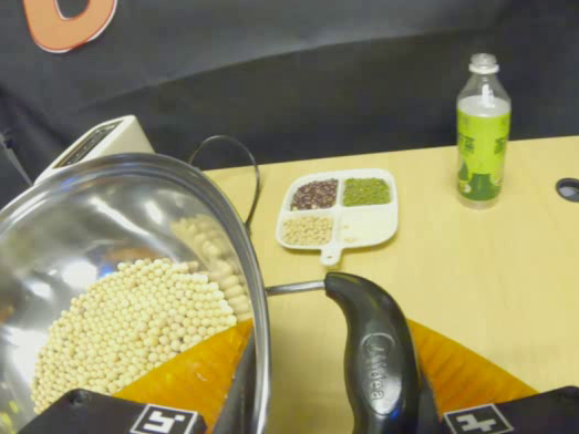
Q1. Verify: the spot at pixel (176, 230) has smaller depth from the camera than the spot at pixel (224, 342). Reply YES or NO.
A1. NO

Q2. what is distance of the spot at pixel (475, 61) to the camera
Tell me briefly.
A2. Roughly 0.31 meters.

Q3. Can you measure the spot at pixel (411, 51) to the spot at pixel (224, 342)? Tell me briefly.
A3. Around 0.62 meters, point to point.

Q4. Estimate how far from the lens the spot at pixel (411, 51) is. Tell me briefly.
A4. Close to 0.54 meters.

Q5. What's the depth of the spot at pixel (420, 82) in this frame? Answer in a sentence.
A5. It's about 0.58 meters away.

